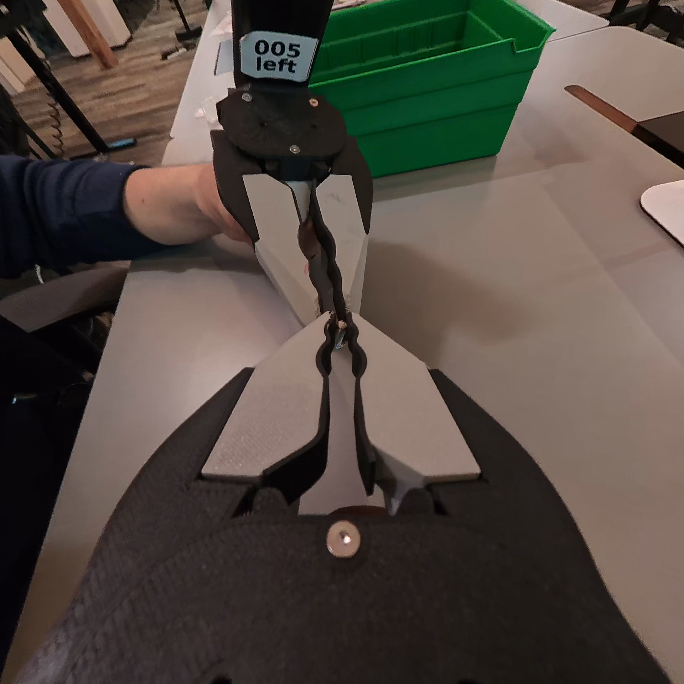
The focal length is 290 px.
From where the picture was taken, pixel (350, 191) is about 17 centimeters away.
Relative to the camera, pixel (382, 268) sits at a depth of 27 centimeters.
Pixel (637, 395) lies at roughly 18 centimeters from the camera.
The distance separating pixel (637, 395) and pixel (350, 191) is roughly 22 centimeters.
Pixel (382, 268) and pixel (247, 135) are 15 centimeters apart.
From where the picture was taken, pixel (462, 476) is about 6 centimeters away.
